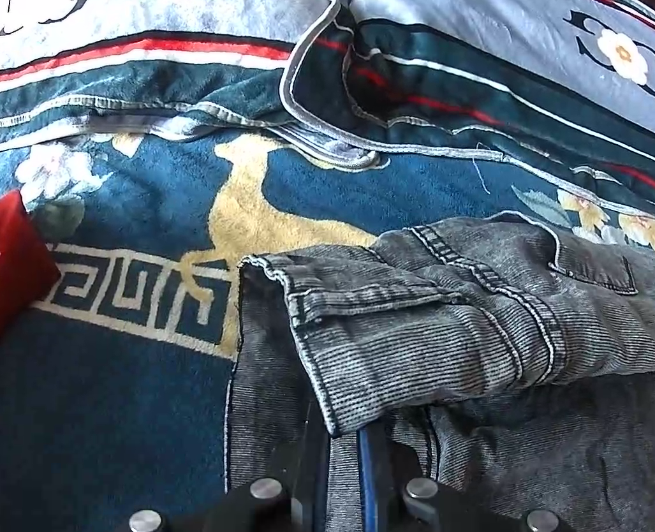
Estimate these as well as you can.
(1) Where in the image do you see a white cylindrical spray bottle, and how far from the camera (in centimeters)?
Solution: No white cylindrical spray bottle visible.
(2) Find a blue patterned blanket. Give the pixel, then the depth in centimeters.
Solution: (x=104, y=381), 19.9 centimeters
